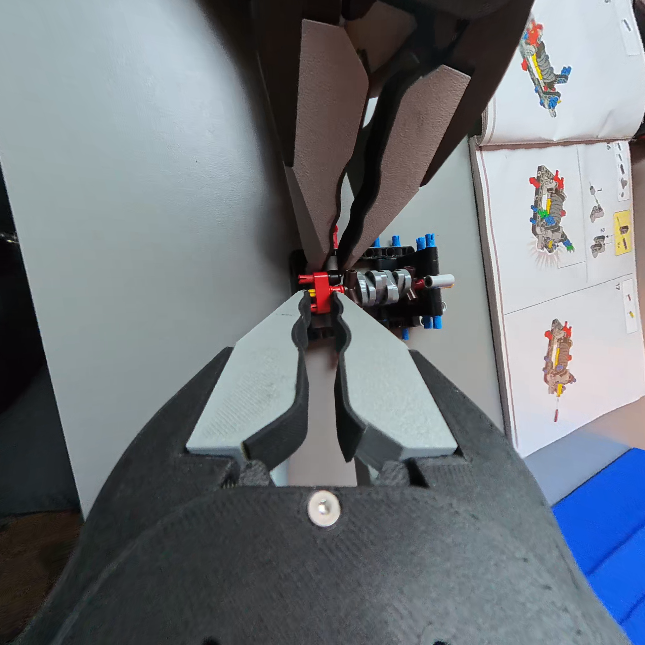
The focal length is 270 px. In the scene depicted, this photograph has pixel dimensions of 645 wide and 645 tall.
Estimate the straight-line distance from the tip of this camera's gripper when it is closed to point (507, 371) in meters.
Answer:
0.18

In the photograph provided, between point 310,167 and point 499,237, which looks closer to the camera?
point 310,167

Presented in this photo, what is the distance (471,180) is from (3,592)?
1303mm

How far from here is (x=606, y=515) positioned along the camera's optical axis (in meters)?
0.24

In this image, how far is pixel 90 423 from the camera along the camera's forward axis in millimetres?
141

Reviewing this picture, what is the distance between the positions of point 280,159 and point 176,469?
167mm

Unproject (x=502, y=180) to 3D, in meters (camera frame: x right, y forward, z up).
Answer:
(0.142, 0.213, 0.112)

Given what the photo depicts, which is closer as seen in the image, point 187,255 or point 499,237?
point 187,255

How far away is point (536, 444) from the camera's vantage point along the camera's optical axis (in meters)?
0.25

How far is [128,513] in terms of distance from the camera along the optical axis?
2.05 inches

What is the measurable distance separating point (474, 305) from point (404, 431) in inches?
7.35

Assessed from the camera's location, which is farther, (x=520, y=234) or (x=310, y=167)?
(x=520, y=234)

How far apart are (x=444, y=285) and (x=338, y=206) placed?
8.0 centimetres

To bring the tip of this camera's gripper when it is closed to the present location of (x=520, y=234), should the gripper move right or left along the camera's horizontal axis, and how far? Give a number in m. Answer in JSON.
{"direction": "right", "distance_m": 0.164}

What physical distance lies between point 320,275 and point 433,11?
104mm

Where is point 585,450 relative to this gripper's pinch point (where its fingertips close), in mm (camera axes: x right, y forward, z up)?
(271, 126, -146)

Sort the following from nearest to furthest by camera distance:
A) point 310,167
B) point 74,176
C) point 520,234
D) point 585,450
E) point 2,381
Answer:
point 310,167, point 74,176, point 2,381, point 520,234, point 585,450

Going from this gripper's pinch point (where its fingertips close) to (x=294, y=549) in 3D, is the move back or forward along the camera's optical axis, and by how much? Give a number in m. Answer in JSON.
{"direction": "back", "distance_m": 0.108}

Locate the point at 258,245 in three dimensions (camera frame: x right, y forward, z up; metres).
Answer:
(-0.038, 0.162, 0.046)

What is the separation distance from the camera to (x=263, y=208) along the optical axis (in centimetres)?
16.2

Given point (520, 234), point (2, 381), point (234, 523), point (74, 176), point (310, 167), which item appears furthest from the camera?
point (520, 234)

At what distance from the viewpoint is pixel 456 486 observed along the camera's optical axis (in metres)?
0.06

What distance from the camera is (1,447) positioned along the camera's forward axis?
8.28 inches

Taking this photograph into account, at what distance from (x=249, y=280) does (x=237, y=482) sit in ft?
0.40

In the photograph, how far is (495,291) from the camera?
0.712ft

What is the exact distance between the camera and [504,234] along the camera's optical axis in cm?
21.7

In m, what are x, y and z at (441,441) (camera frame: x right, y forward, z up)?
(0.029, 0.066, -0.029)
